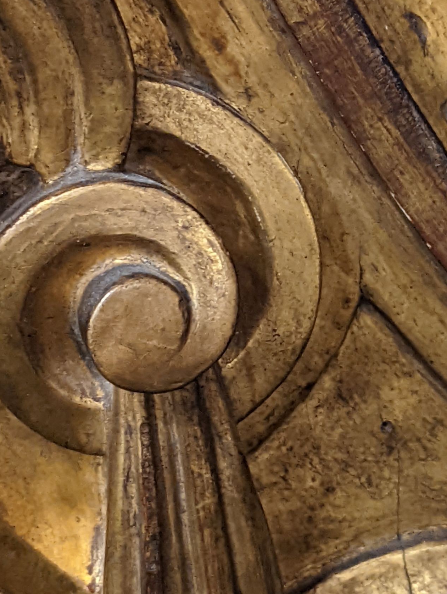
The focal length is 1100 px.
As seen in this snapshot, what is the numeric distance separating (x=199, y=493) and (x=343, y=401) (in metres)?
0.07

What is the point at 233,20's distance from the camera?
370 mm

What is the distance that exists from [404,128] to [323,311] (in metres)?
0.07

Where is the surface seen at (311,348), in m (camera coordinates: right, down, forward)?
(0.03, 0.02, 0.39)

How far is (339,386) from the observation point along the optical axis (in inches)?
15.8

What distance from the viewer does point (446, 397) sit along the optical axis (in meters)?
0.41

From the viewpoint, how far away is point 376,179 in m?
0.39

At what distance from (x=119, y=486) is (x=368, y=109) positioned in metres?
0.15

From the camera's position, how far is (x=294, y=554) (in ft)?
1.33

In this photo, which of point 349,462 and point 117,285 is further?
point 349,462

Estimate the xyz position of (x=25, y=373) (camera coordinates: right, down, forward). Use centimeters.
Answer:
(-6, 3, 37)

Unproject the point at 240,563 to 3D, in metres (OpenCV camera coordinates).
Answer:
(0.01, 0.09, 0.38)

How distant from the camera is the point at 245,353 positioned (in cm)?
39

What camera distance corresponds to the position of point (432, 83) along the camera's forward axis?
0.38 m

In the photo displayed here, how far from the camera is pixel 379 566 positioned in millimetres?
408

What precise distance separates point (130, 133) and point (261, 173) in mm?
46

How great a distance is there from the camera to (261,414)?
1.29ft

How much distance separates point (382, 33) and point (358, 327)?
103 mm

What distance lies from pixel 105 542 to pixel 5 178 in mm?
127
